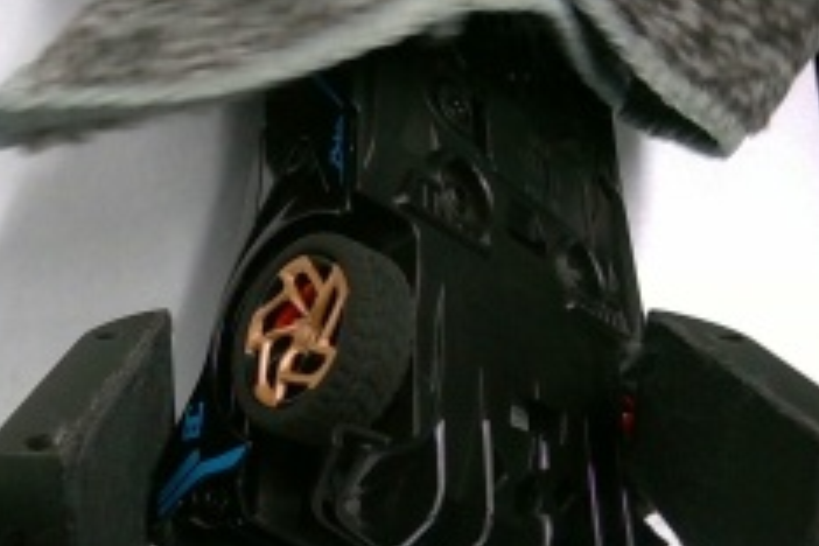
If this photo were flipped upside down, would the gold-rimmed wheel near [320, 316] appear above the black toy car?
no
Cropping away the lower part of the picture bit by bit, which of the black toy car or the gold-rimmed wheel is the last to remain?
the gold-rimmed wheel
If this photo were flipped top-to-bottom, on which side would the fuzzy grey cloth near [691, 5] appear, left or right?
right
